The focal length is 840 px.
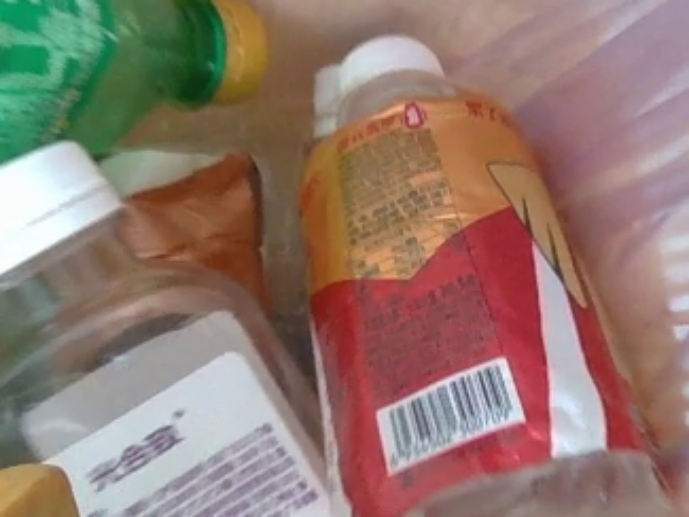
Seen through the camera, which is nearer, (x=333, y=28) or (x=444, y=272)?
(x=444, y=272)

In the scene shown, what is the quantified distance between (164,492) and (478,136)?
3.72 inches

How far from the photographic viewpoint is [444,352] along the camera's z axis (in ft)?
0.495

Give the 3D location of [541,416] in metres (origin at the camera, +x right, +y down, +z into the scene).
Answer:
(0.034, 0.027, 0.141)

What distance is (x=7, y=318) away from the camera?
162mm

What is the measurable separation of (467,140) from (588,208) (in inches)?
1.15

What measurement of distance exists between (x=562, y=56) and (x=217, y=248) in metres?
0.091

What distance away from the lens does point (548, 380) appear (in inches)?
5.71

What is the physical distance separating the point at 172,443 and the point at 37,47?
3.23 inches

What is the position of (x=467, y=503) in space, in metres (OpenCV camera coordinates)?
(0.021, 0.041, 0.142)

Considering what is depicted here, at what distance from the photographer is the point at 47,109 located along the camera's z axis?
0.178 meters

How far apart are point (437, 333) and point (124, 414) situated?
6.0cm

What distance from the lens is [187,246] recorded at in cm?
19.7

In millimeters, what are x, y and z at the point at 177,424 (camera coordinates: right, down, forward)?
(-31, 31, 163)

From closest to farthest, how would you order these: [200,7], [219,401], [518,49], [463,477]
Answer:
1. [463,477]
2. [219,401]
3. [518,49]
4. [200,7]

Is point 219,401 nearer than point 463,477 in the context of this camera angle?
No

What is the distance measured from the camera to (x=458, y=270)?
157mm

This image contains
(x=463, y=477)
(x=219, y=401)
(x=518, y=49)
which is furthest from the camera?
(x=518, y=49)

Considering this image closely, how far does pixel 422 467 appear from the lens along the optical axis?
0.477ft

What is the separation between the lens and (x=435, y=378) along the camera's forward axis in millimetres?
150

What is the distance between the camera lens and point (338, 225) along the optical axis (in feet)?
0.580

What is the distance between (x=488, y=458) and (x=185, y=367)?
0.197 feet

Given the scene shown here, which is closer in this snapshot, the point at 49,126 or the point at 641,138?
the point at 641,138
